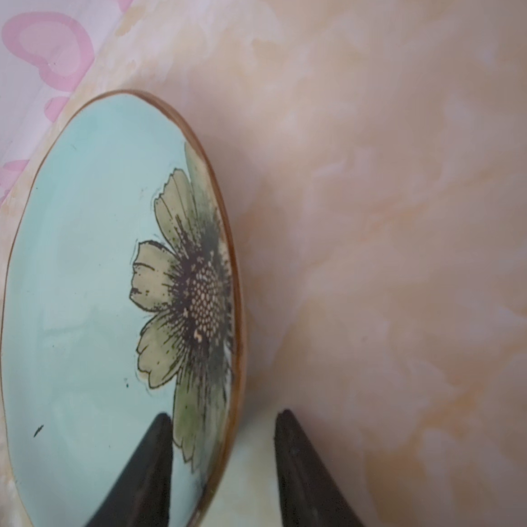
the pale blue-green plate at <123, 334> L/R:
left
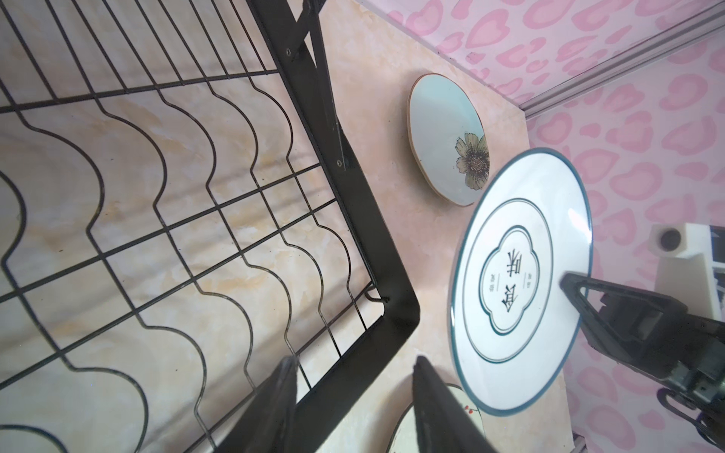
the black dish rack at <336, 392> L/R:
left
